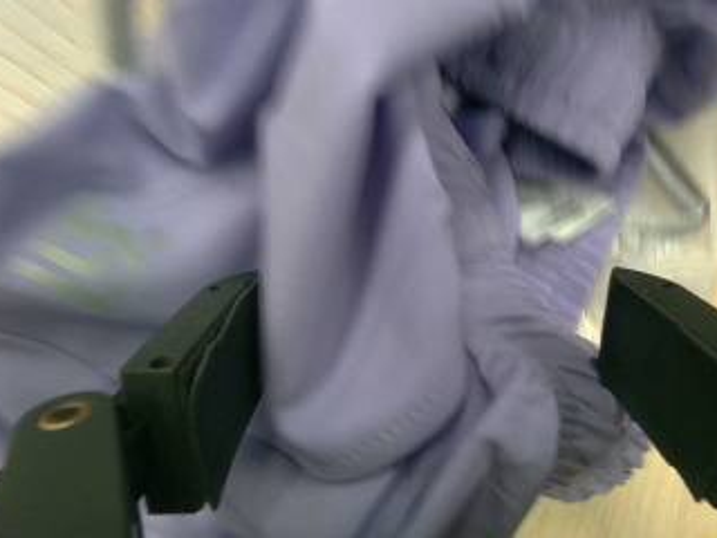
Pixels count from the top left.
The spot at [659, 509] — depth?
roughly 12.8 cm

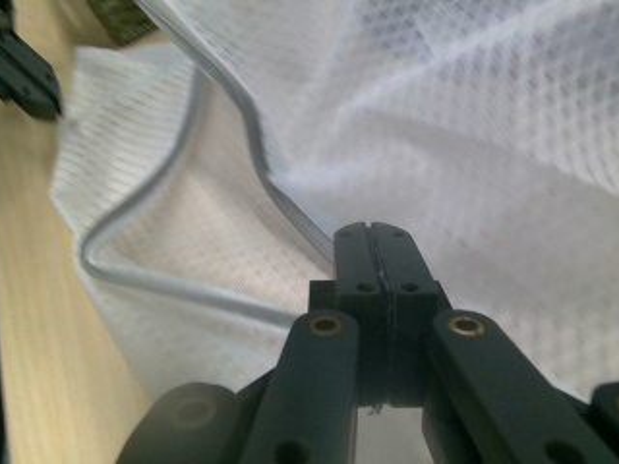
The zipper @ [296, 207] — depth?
roughly 18.9 cm

